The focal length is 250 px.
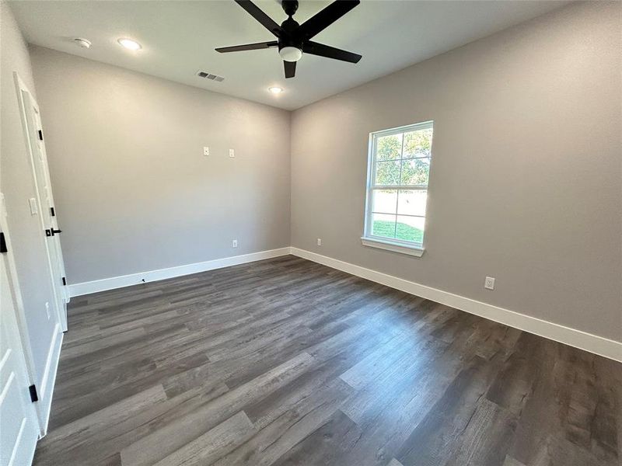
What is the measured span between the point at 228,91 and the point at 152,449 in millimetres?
4118

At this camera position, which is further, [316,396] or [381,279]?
[381,279]

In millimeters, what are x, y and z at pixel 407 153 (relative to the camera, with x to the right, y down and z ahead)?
(1240, -1030, 3168)

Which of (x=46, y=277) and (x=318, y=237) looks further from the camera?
(x=318, y=237)

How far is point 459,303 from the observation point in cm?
277

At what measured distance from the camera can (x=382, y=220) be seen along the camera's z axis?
3521mm

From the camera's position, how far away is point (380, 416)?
1.45 m

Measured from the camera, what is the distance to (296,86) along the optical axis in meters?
3.52

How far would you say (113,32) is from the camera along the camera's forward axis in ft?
7.59

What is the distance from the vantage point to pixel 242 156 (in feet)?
13.7

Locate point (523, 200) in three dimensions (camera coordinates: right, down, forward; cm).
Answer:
(200, -30, 230)

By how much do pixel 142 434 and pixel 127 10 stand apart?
3.08m

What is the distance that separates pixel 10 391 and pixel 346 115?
408cm

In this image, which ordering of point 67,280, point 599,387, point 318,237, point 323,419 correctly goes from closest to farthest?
point 323,419 < point 599,387 < point 67,280 < point 318,237

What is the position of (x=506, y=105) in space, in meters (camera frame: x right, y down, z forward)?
(1.85, -1.21, 2.32)

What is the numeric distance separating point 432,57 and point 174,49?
9.19 ft

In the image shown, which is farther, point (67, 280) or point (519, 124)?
point (67, 280)

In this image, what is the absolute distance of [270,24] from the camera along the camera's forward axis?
1782 millimetres

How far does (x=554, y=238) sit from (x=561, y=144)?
0.81 m

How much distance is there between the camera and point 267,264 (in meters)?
4.37

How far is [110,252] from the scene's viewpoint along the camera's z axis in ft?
10.4

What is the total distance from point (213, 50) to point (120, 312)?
2965 mm

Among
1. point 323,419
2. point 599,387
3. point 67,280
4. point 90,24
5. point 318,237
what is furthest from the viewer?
point 318,237
